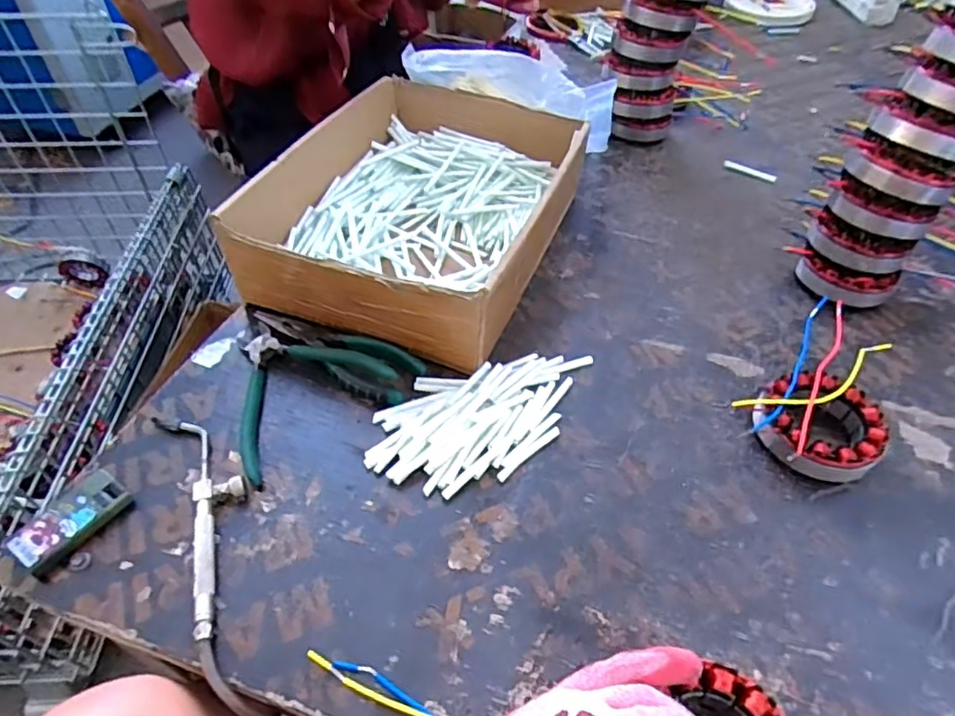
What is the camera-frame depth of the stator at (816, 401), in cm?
47.0
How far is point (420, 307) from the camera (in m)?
0.54
